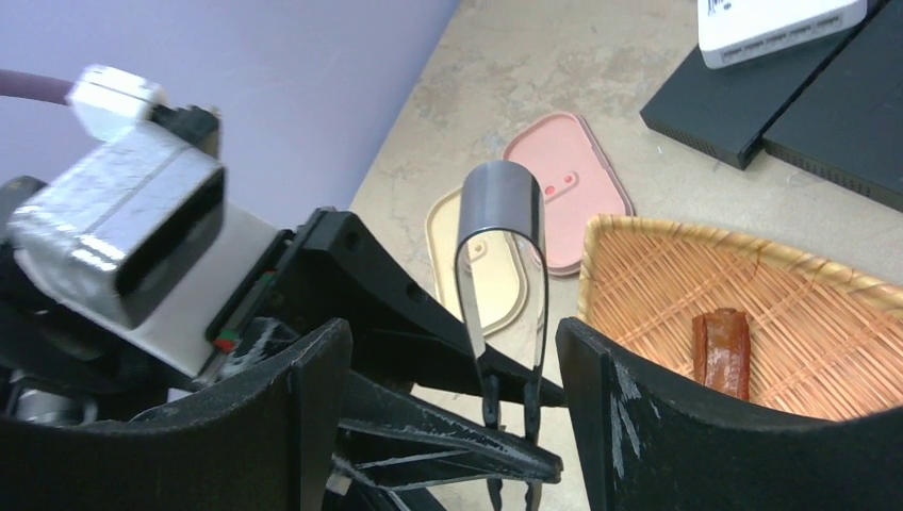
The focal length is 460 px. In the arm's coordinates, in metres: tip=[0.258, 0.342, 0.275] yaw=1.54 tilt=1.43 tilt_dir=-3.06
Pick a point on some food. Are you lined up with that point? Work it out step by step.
Food: at (719, 327)
Going straight down, the gripper lands at: (535, 383)
Offset right in the image ≈ 0.049 m
Offset up in the image ≈ 0.074 m
Image right, in the arm's axes = (cos(yaw), sin(yaw)) = (cos(1.54), sin(1.54)) = (0.031, 1.000)
Image up, in the arm's axes = (-sin(yaw), cos(yaw)) = (-1.000, 0.031)
Move = offset right * image right + offset up * image up = 0.049 * (0.031, 1.000) + 0.074 * (-1.000, 0.031) = (-0.072, 0.051) m
Goal = tip + move = (0.258, 0.342) + (-0.072, 0.051) = (0.186, 0.393) m
Distance to move = sqrt((-0.072)^2 + 0.051^2) = 0.088 m
Lined up (within 0.02 m)? 0.088 >= 0.02, so no
